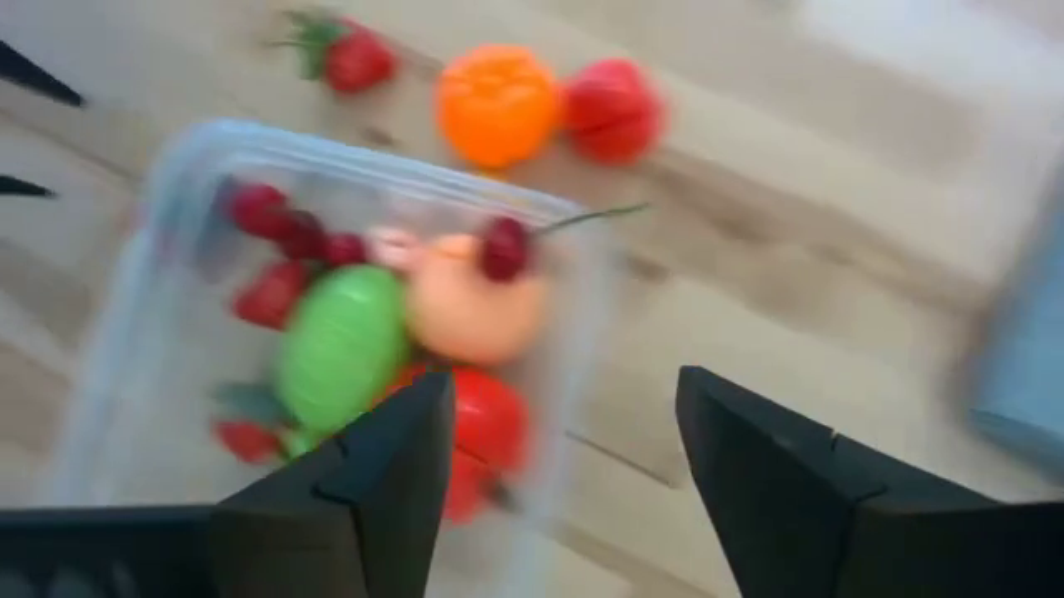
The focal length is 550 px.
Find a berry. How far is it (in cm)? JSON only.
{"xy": [507, 240], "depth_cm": 21.1}
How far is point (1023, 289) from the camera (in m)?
0.234
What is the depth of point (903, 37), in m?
0.257
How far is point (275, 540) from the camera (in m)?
0.040
